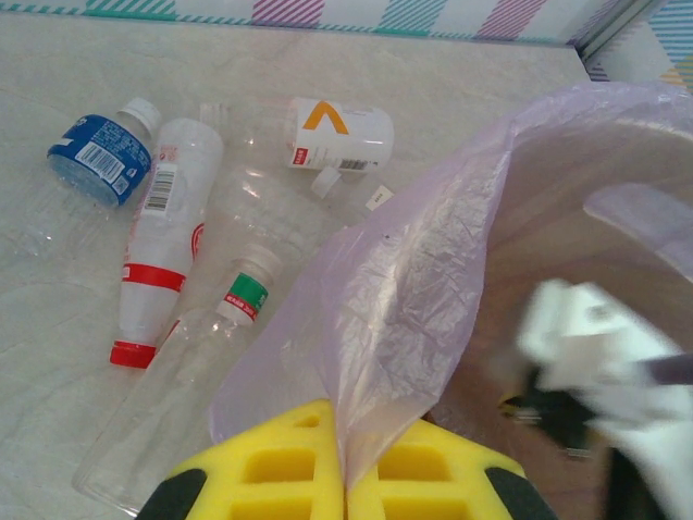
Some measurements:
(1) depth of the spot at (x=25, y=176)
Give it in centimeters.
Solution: 35.3 centimeters
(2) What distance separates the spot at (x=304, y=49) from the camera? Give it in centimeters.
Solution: 51.1 centimeters
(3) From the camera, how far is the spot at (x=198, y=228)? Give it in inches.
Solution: 13.7 inches
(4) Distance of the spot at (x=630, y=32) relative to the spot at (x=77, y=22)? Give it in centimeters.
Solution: 80.8 centimeters
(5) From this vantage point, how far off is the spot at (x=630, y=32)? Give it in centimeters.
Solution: 71.0 centimeters
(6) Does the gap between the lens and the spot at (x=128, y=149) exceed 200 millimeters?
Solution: yes
